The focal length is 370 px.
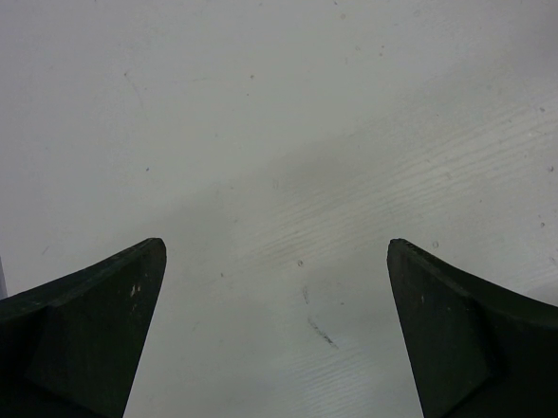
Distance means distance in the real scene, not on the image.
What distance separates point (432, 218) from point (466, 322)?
171mm

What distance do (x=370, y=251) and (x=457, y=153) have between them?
8.8 centimetres

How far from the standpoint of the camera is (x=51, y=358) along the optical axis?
3.23 inches

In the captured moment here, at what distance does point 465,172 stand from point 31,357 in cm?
24.4

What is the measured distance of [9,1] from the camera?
0.392m

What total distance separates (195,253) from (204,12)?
0.207 metres

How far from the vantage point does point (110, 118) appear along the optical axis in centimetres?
33.1

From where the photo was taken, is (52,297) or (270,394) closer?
(52,297)

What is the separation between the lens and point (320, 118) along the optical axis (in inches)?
10.79

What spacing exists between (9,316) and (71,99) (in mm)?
331

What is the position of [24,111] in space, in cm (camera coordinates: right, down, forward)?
(-24.8, -9.5, 36.2)

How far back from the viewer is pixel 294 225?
268mm

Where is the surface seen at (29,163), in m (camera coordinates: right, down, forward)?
(-0.234, -0.043, 0.350)

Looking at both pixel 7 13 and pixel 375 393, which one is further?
pixel 7 13

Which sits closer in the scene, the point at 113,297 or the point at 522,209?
the point at 113,297

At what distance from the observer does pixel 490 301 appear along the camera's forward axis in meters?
0.081

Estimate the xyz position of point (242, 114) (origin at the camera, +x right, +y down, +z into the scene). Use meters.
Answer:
(-0.029, -0.075, 0.293)

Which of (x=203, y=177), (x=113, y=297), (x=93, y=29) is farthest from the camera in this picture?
(x=93, y=29)

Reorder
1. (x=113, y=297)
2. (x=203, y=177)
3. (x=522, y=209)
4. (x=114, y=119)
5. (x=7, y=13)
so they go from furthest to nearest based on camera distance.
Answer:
(x=7, y=13), (x=114, y=119), (x=203, y=177), (x=522, y=209), (x=113, y=297)

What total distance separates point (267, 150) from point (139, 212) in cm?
11.8

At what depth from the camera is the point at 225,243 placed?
28.1cm

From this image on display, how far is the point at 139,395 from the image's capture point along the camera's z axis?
0.284m

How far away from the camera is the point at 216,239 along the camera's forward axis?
0.931 feet
